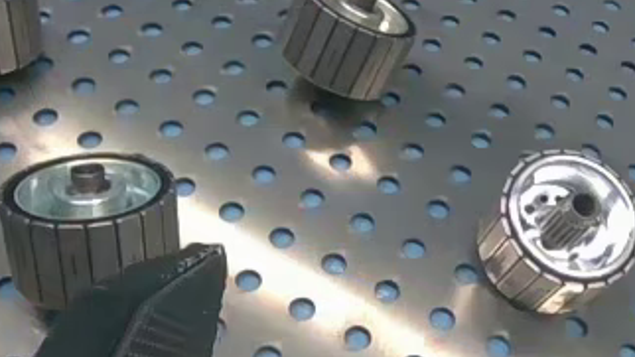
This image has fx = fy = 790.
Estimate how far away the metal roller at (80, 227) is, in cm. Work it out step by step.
Real span: about 3.7 cm
Opposite edges: (7, 246), (175, 204)
Span in pixels = sqrt((175 - 7)^2 + (246 - 204)^2) = 173 px
Distance from the camera = focal length * real span / span in pixels = 790 * 3.7 / 173 = 16.9 cm
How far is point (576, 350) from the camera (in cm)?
20.3
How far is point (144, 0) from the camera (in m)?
0.263
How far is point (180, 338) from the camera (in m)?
0.086
